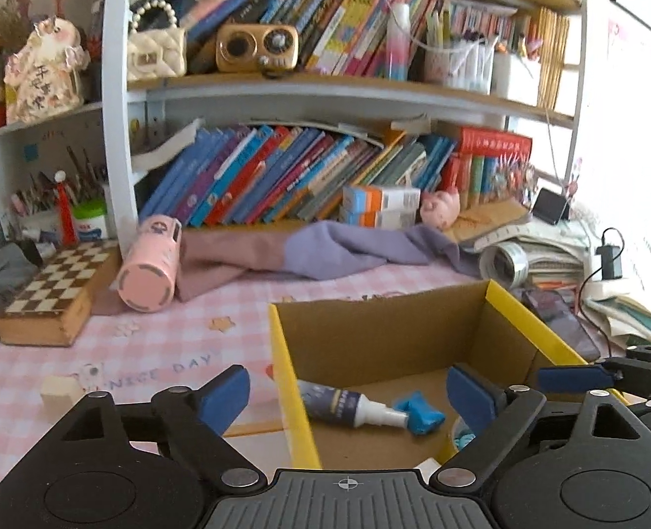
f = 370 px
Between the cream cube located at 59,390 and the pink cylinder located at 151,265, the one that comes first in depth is the cream cube.
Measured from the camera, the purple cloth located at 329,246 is 62.2 centimetres away.
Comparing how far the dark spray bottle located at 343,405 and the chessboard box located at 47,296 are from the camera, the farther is the chessboard box.
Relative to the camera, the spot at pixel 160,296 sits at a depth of 49.5 centimetres.
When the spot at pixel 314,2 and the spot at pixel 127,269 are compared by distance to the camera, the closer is the spot at pixel 127,269.
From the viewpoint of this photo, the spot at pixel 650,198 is 117.7 centimetres away.
